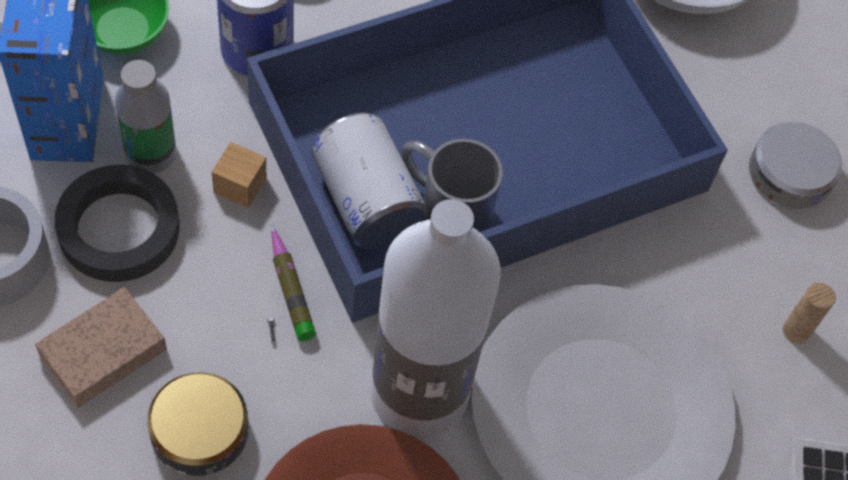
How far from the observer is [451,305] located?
1.06m

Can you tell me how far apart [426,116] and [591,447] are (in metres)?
0.37

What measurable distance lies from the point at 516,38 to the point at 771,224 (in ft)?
1.05

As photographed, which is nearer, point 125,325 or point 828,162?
point 125,325

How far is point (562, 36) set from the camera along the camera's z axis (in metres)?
1.50

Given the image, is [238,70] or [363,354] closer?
[363,354]

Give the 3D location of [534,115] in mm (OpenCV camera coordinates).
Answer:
(110, -124, 1445)

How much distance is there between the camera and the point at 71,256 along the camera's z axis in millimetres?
1307

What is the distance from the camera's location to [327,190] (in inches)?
54.48

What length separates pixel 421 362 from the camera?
3.724ft

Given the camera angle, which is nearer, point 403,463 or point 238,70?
point 403,463

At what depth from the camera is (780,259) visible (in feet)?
4.56

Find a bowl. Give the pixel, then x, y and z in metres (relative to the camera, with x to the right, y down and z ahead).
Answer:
(127, 23), at (-0.299, -0.218, 1.460)

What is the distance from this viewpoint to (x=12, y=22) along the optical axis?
124.4 cm

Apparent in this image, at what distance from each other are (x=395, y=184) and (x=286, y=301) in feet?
0.48

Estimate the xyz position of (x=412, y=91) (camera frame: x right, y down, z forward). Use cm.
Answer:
(-1.2, -14.9, 144.7)

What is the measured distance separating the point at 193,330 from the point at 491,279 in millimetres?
349

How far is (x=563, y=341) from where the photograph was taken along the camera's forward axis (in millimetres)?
1322
